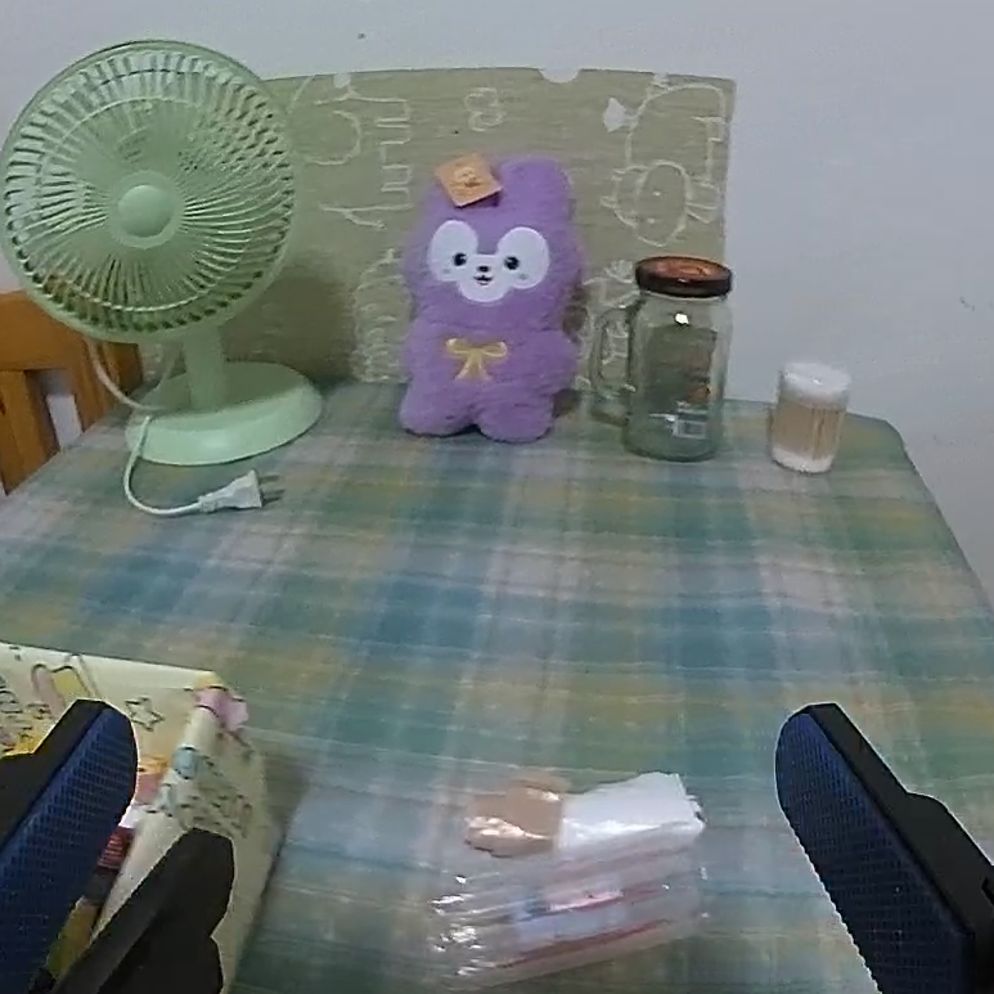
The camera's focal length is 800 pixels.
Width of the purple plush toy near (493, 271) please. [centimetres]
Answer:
Maybe 12.0cm.
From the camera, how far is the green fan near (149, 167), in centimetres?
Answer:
Its depth is about 46.1cm.
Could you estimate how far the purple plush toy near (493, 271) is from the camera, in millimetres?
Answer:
The camera is 578mm from the purple plush toy near (493, 271).
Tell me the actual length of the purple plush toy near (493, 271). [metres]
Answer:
Roughly 0.186m.
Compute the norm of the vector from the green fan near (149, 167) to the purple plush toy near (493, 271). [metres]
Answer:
I'd say 0.260m.
